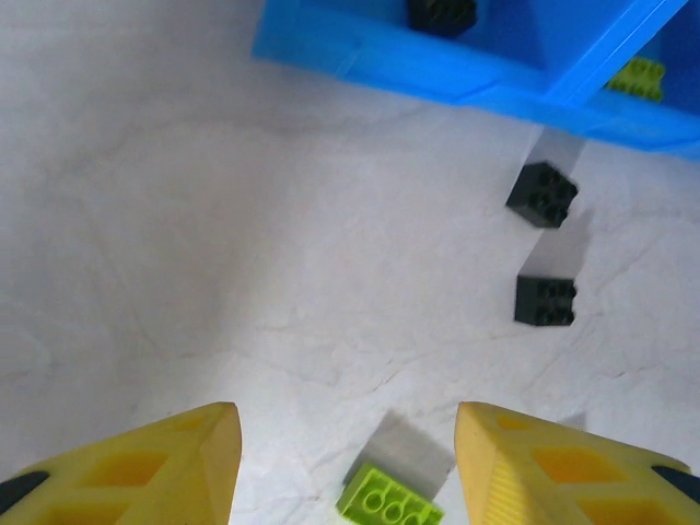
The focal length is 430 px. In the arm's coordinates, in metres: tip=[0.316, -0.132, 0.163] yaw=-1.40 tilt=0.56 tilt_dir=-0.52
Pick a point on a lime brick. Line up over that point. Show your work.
Lime brick: at (388, 501)
Spot straight below the gripper: (243, 323)
Error right in the picture ≈ 0.081 m
Error up in the picture ≈ -0.109 m
Picture right, in the arm's axes = (cos(yaw), sin(yaw)) = (cos(-1.40), sin(-1.40)) = (0.170, -0.985)
Picture up, in the arm's axes = (-sin(yaw), cos(yaw)) = (0.985, 0.170)
Move = error right × picture right + error up × picture up = 0.081 × (0.170, -0.985) + (-0.109) × (0.985, 0.170) = (-0.094, -0.098) m
Target = tip + move = (0.316, -0.132) + (-0.094, -0.098) = (0.222, -0.230) m
Distance to move = √((-0.094)² + (-0.098)²) = 0.136 m
Lined up already (within 0.02 m)? 0.136 ≥ 0.02, so no
